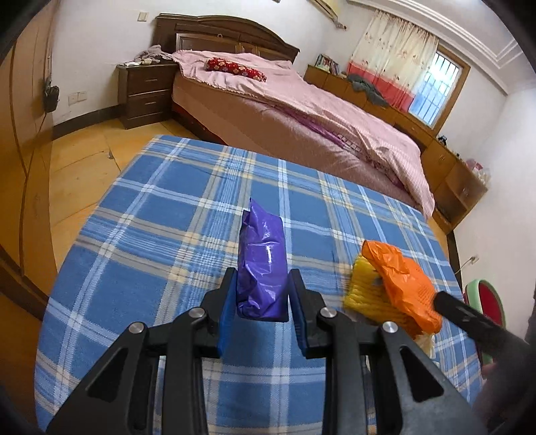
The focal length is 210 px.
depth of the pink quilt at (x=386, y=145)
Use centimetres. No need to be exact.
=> Around 73 cm
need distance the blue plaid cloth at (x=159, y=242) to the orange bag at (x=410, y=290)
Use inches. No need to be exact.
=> Around 8 in
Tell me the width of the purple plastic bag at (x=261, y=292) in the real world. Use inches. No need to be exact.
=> Around 1 in
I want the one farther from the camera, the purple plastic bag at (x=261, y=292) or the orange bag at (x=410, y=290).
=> The orange bag
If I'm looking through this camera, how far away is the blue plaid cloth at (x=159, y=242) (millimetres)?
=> Around 158 mm
